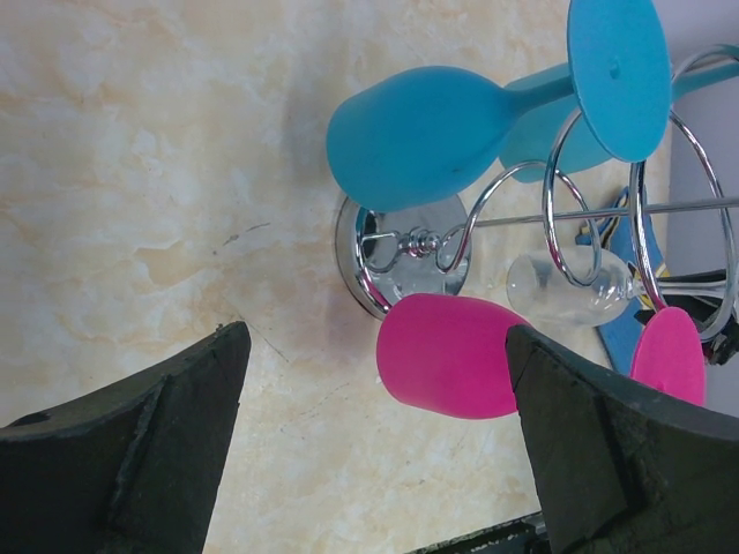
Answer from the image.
Input: Checking: how far is the point at (410, 526) from my camera right now in inches?
Output: approximately 16.6 in
Input: Could you figure out which of the point at (25, 377) and the point at (689, 379) is farther away?
Output: the point at (25, 377)
Input: Checking: how far is the point at (625, 511) from the pink bowl at (446, 356) in inches?
Output: approximately 7.3 in
Input: Work out how far the point at (410, 526) is from the point at (299, 525). (Unit: inches)
Output: approximately 4.8 in
